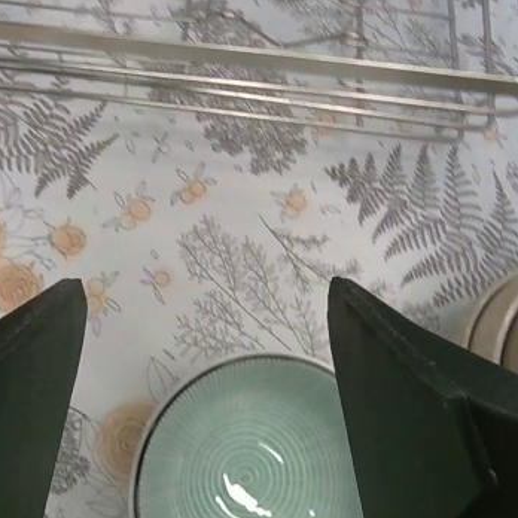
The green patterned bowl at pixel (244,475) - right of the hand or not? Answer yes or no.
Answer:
Yes
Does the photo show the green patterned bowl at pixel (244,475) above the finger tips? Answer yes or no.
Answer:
No
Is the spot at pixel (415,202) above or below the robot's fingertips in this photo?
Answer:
Above
